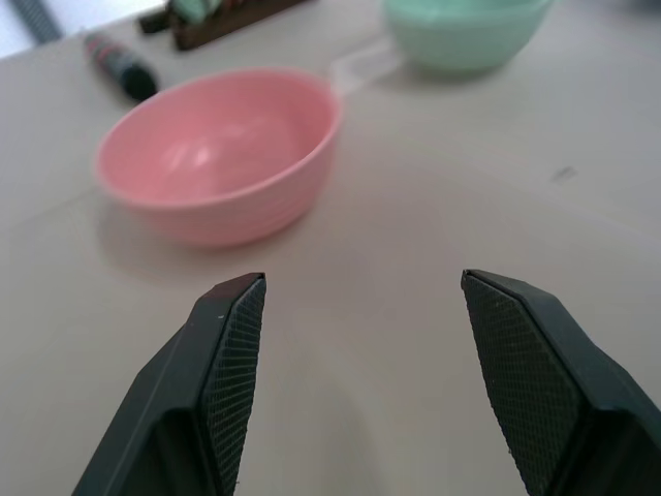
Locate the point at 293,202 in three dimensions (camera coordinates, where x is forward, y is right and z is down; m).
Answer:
(0.225, -0.020, -0.028)

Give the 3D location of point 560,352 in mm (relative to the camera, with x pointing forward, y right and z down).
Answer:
(64, 36, 16)

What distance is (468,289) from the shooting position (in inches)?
3.99

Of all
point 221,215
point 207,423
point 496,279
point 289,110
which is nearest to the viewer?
point 207,423

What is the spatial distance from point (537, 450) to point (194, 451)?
0.056 metres

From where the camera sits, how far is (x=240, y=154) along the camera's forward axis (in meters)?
0.302

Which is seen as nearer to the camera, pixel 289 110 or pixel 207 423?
pixel 207 423

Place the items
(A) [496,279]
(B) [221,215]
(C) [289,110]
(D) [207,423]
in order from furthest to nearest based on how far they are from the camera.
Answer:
(C) [289,110] > (B) [221,215] > (A) [496,279] > (D) [207,423]

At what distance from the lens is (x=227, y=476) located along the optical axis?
6.8 centimetres

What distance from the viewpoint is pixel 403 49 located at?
13.55 inches

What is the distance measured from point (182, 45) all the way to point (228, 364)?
1.702ft

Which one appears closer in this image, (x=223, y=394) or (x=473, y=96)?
(x=223, y=394)

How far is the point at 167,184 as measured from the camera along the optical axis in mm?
281

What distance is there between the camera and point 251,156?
0.981 feet

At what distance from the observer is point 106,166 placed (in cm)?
23.7

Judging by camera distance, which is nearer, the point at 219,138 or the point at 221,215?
the point at 221,215

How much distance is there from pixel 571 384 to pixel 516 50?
34.8 centimetres

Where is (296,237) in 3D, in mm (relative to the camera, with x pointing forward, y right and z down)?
(237, -19, -9)

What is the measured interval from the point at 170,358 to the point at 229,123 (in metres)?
0.274

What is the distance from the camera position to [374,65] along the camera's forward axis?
0.388 m

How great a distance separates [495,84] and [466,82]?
0.077 feet

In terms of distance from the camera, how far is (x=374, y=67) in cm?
38.4

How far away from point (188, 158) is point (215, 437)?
0.887 ft
